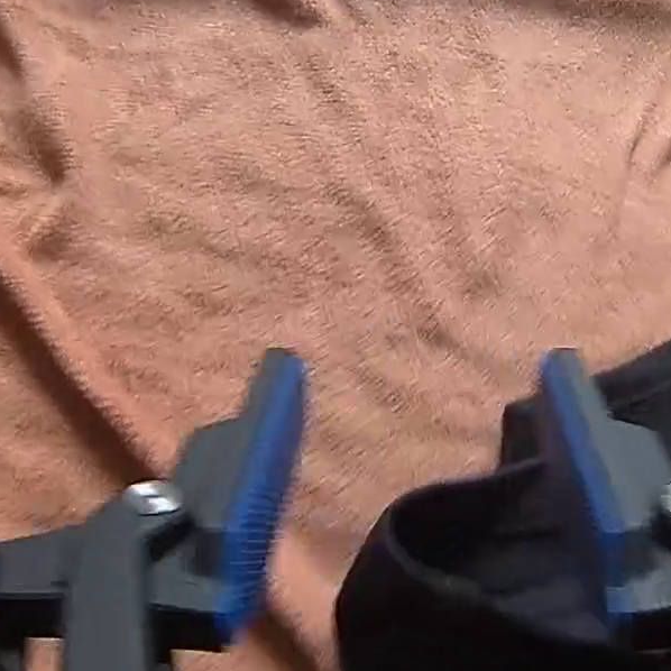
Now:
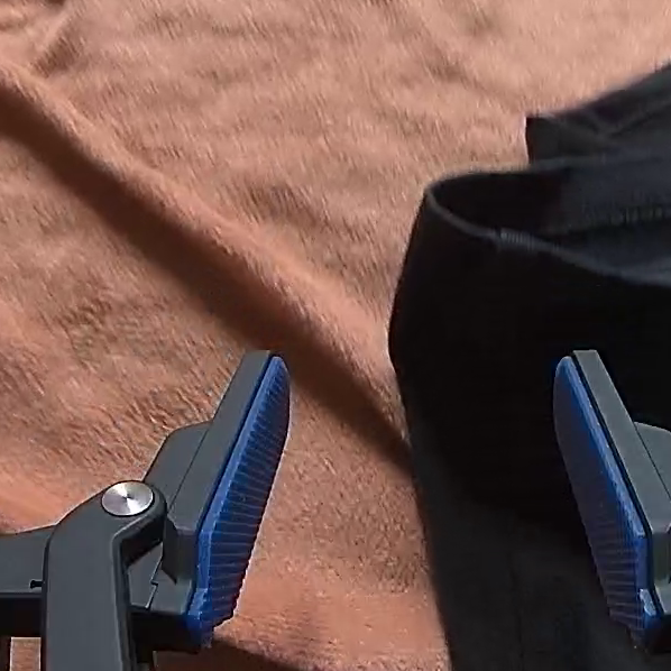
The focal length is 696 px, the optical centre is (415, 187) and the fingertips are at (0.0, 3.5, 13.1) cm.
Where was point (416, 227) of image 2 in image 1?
[373, 540]
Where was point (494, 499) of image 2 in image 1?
out of view
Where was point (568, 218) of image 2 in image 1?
[527, 519]
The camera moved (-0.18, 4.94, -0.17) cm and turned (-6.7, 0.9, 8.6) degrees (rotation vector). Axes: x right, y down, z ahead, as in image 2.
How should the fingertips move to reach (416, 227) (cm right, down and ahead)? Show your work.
Same point in image 1: (373, 540)
Lens distortion: too large to triangulate
Depth ≈ 13.9 cm
Right of the camera = (x - centre x) × depth / focal length = (416 - 415) × 13.9 / 696 = 0.0 cm
Down from the camera = (y - centre y) × depth / focal length = (227 - 187) × 13.9 / 696 = 0.8 cm
Offset = (right, down, depth) - fingertips = (0.0, 0.8, 13.9) - (0.0, 3.5, 13.1) = (0.0, -2.7, 0.8) cm
Would closing now pinch that exact spot? no
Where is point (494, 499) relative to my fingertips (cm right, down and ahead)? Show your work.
Same point in image 1: out of view, so can't triangulate
Depth ≈ 13.8 cm
Right of the camera ≈ 1.7 cm
Down from the camera ≈ 6.7 cm
Offset = (right, down, depth) - fingertips = (1.7, 6.7, 13.8) - (0.0, 3.5, 13.1) = (1.7, 3.2, 0.7) cm
Would closing now pinch that exact spot? no
